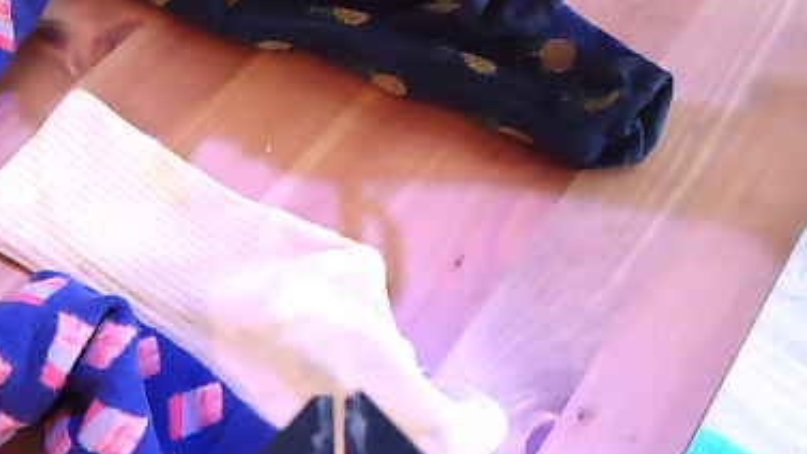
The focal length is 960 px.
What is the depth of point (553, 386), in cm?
35.4
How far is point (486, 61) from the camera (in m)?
0.396
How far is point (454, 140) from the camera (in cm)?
40.4
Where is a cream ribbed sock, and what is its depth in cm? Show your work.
Location: (272, 298)
Endpoints: (22, 148), (498, 445)
Size in pixels = √((498 − 22)² + (445 − 148)²) = 561 px
True size ≈ 20.4 cm
Depth = focal length × true size / size in pixels = 960 × 20.4 / 561 = 34.9 cm
